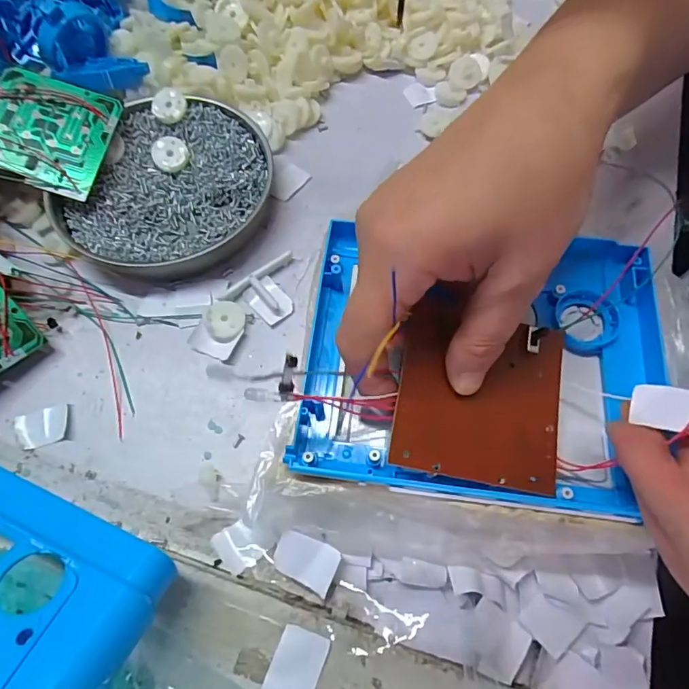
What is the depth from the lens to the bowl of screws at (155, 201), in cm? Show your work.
Edges: (43, 194), (271, 193)
Actual size across the view ≈ 14.6 cm
Apparent size = √((271 - 43)² + (194 - 193)²) = 228 px
Focal length ≈ 480 px
Depth = focal length · actual size / apparent size = 480 · 14.6 / 228 = 30.7 cm
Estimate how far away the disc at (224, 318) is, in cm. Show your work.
Edges: (202, 319), (246, 319)
Actual size across the view ≈ 2.5 cm
Apparent size = 246 - 202 = 44 px
Depth = focal length · actual size / apparent size = 480 · 2.5 / 44 = 27.3 cm
